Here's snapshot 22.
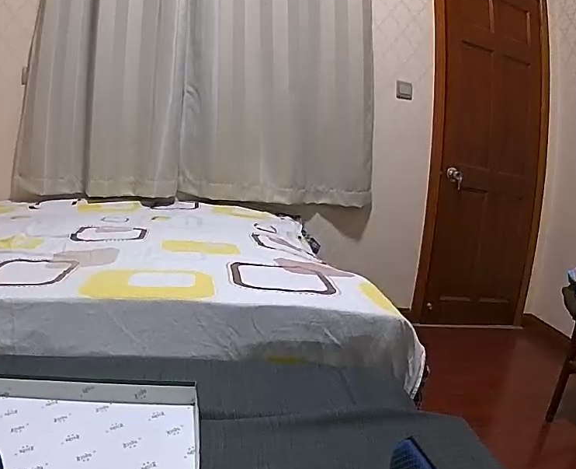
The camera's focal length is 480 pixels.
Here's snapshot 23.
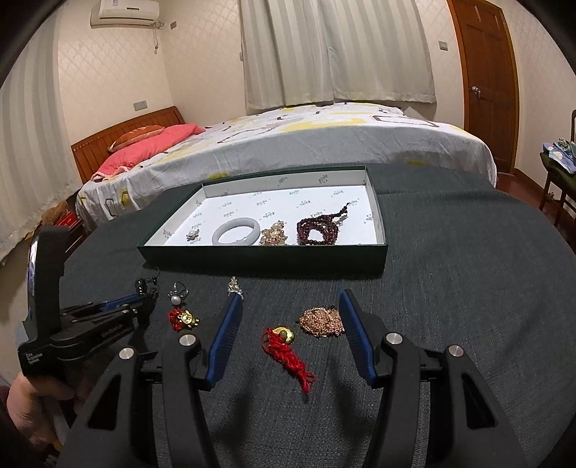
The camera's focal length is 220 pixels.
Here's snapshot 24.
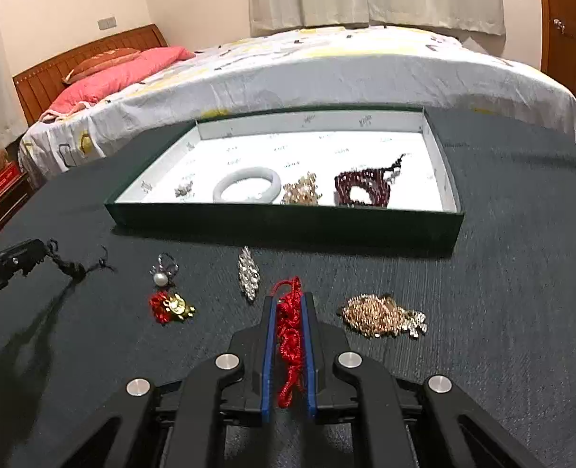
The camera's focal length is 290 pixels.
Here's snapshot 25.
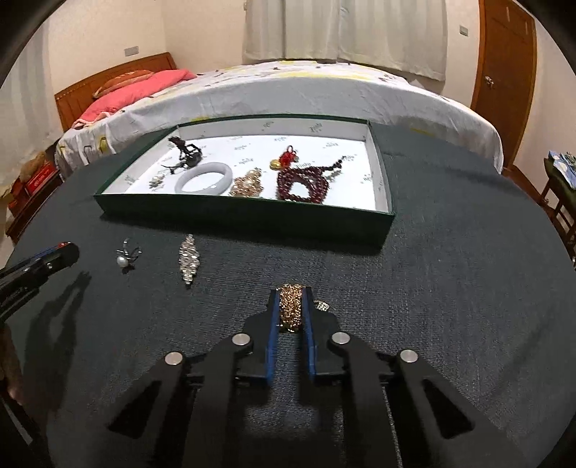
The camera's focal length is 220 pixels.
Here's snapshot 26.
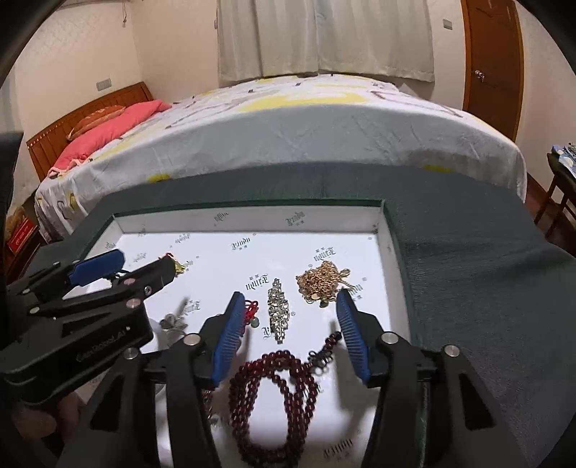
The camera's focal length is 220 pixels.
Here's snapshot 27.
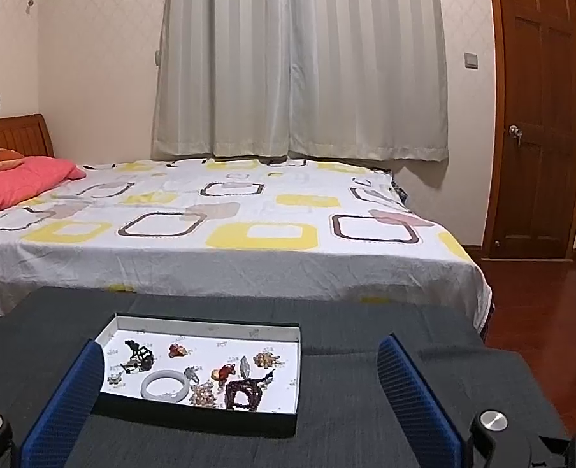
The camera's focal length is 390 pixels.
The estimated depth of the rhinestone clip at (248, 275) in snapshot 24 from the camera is twenty centimetres.
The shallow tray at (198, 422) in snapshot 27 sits forty-four centimetres from the camera.
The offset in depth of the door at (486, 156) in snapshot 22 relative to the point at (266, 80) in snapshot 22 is thirty-seven centimetres.
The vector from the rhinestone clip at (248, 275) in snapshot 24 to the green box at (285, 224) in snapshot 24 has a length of five centimetres.
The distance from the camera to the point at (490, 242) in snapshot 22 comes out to two hundred fifty-nine centimetres.
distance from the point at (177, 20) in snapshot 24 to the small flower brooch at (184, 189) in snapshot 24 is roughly two hundred twenty-eight centimetres
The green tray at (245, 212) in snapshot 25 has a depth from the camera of sixteen centimetres.
